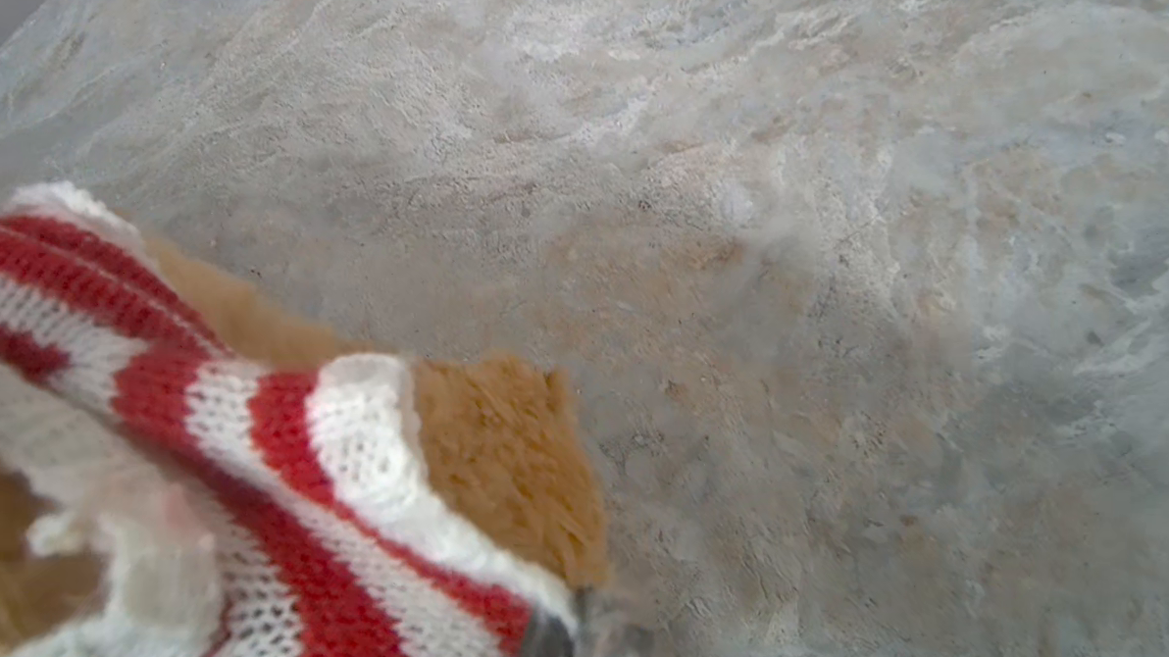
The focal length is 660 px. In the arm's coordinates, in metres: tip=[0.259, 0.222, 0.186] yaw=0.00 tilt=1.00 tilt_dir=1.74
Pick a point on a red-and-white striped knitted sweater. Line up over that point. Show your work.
Red-and-white striped knitted sweater: pixel (302, 637)
Where the gripper would land: (670, 643)
Gap right in the picture ≈ -0.041 m
Gap up in the picture ≈ 0.000 m
Picture right, in the arm's axes = (cos(yaw), sin(yaw)) = (cos(0.00), sin(0.00)) = (1.000, 0.000)
Picture up, in the arm's axes = (-sin(yaw), cos(yaw)) = (0.000, 1.000)
Move = gap right * picture right + gap up * picture up = -0.041 * (1.000, 0.000) + 0.000 * (0.000, 1.000) = (-0.041, 0.000) m
Goal = tip + move = (0.259, 0.222) + (-0.041, 0.000) = (0.218, 0.222) m
Length of the move = sqrt((-0.041)^2 + 0.000^2) = 0.041 m
Lined up to begin with (within 0.02 m)? 0.041 >= 0.02, so no
